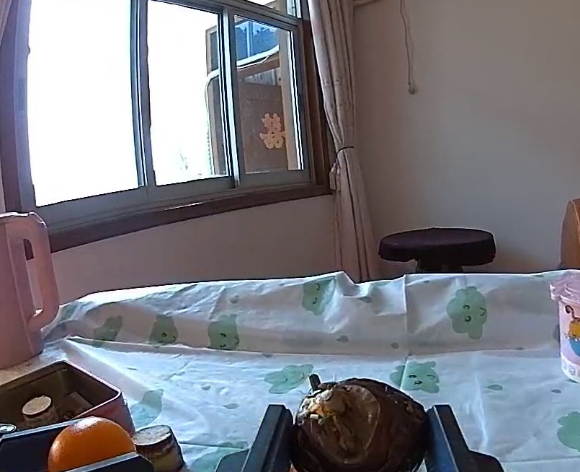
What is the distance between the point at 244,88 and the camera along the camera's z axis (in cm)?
223.6

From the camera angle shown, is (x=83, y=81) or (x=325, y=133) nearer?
(x=83, y=81)

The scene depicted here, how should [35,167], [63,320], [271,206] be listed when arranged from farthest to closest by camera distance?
[271,206]
[35,167]
[63,320]

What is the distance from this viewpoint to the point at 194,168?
77.66 inches

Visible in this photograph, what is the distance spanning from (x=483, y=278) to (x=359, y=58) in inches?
99.83

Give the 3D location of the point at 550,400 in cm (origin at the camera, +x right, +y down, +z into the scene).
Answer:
(21.1, 13.0, 29.8)

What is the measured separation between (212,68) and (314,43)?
28.75 inches

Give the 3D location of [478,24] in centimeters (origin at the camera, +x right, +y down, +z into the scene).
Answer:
(103.7, -128.9, 222.8)

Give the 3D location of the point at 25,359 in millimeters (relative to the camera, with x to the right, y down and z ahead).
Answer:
(-403, 164, 560)

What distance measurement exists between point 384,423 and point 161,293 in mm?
547

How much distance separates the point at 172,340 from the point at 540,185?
224.7cm

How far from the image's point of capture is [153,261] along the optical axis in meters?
1.643

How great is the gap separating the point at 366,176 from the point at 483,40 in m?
1.133

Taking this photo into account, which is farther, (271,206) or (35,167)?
(271,206)

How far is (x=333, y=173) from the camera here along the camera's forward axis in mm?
2550

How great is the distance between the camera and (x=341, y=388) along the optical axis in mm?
110

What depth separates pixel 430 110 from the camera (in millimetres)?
2484

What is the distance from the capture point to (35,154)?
1338 mm

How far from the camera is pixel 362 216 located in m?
2.555

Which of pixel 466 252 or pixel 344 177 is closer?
pixel 466 252

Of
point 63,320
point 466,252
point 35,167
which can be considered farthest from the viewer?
point 466,252

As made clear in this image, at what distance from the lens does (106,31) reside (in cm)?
155.6

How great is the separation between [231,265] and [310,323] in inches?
59.17
